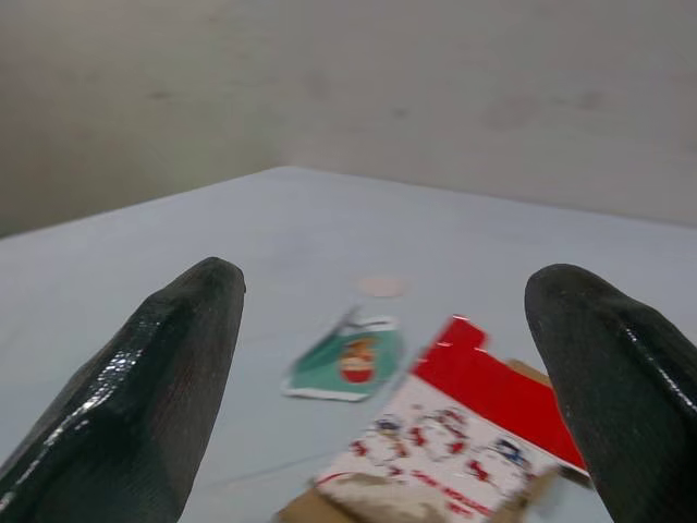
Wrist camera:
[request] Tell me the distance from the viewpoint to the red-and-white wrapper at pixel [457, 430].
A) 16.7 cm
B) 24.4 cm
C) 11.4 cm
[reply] B) 24.4 cm
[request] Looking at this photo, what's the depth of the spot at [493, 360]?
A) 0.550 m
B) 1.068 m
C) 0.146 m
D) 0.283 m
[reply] D) 0.283 m
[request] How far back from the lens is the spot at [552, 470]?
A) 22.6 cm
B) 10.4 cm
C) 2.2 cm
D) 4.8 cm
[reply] A) 22.6 cm
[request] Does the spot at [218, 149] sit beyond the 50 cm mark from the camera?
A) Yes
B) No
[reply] A) Yes
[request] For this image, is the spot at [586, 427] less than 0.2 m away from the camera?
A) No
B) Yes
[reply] B) Yes
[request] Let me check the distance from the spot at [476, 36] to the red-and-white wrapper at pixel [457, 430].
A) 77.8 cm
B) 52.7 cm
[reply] A) 77.8 cm
